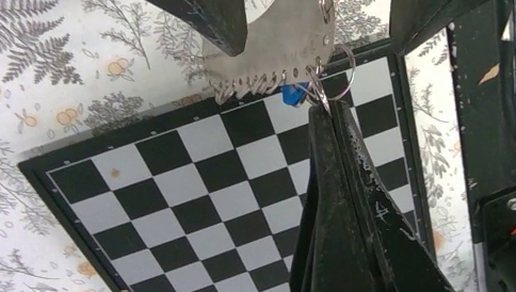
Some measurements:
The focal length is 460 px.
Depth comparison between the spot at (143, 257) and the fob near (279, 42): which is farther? The spot at (143, 257).
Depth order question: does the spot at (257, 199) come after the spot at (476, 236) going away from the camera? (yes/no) No.
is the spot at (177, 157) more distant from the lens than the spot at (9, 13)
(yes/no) Yes.
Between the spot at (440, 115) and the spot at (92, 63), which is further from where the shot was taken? The spot at (440, 115).
